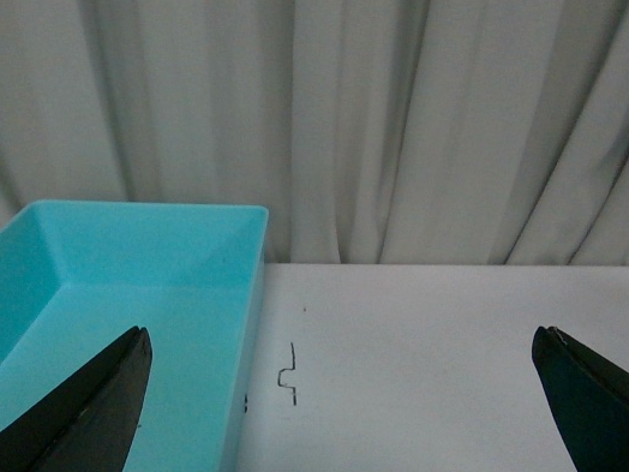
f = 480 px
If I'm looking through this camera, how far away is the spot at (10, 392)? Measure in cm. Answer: 39.5
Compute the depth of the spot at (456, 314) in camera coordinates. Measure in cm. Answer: 51.1
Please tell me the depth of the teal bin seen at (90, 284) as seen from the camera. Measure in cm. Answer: 52.0
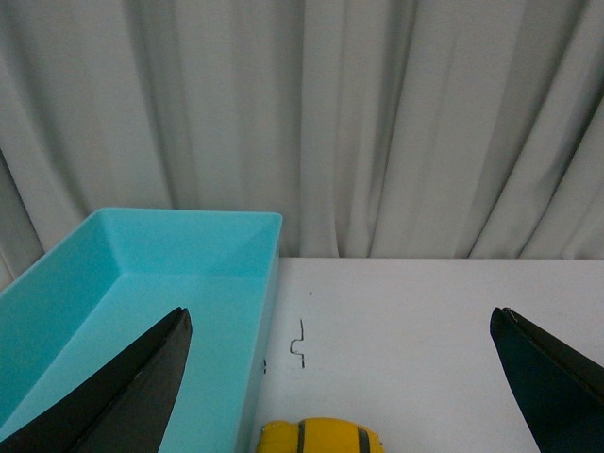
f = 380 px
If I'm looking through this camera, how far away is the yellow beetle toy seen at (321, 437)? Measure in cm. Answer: 30.4
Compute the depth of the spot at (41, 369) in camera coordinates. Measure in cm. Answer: 38.5
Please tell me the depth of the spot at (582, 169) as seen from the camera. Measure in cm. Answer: 48.3
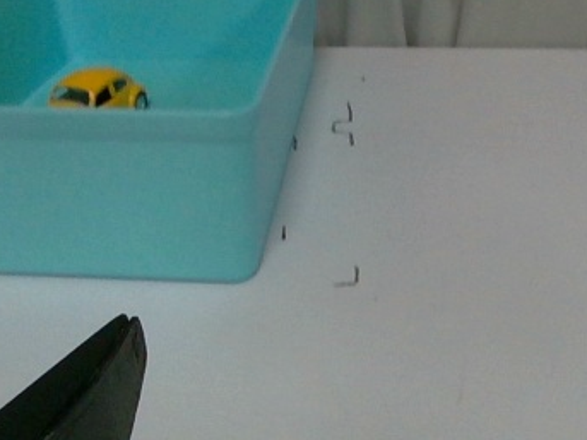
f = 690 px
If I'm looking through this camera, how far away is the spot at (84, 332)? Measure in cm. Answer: 36.1
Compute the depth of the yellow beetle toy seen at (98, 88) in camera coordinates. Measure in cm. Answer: 52.8
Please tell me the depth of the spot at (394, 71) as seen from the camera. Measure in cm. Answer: 61.3
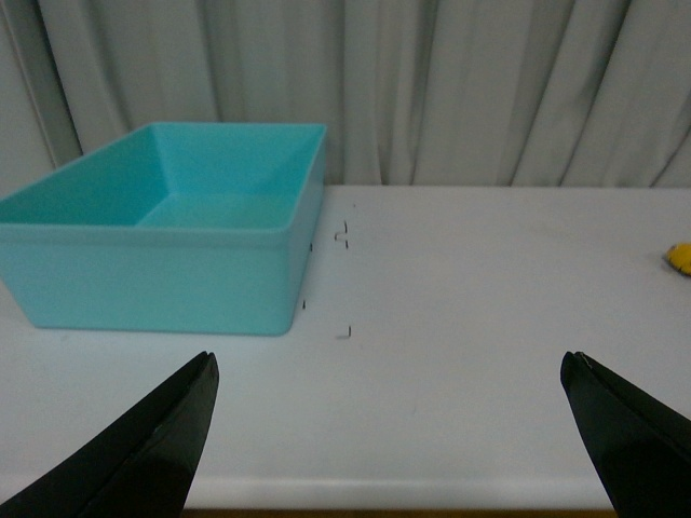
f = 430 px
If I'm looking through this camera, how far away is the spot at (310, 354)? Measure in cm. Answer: 35.3
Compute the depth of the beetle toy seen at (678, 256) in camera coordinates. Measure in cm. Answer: 47.4
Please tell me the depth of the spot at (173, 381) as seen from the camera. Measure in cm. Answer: 8.6
